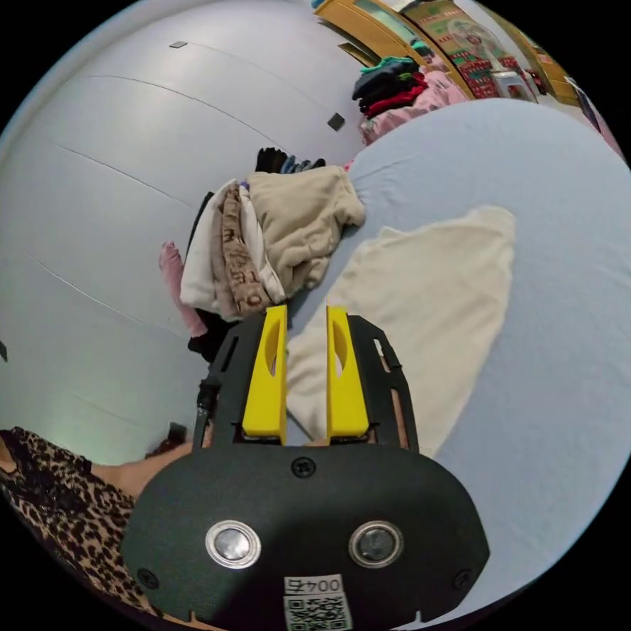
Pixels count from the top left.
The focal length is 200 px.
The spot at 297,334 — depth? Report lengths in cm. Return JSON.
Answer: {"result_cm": 47.8}
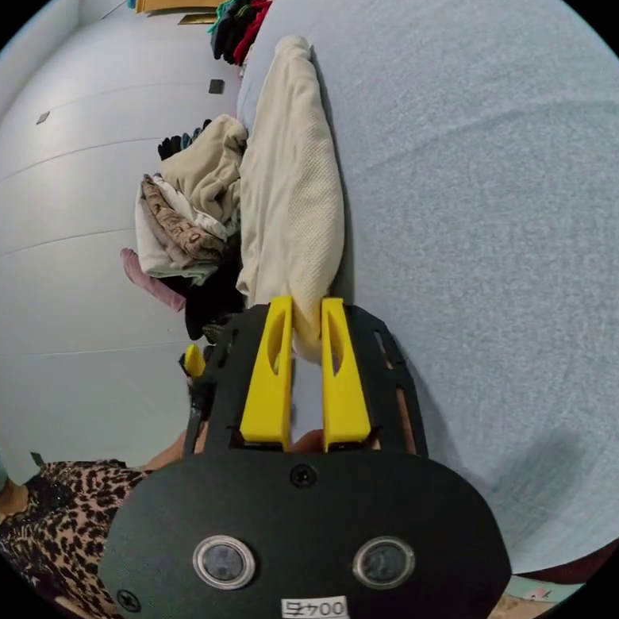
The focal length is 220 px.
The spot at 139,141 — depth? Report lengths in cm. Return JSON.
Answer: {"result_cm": 78.5}
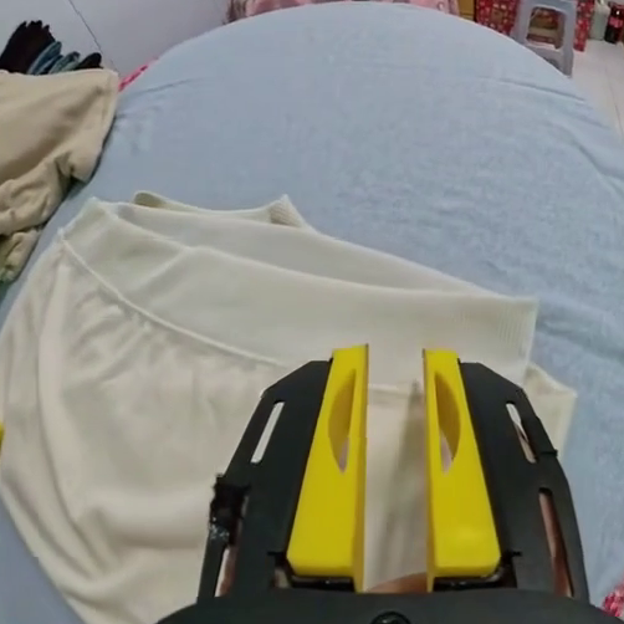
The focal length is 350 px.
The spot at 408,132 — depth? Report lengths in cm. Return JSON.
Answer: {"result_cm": 30.8}
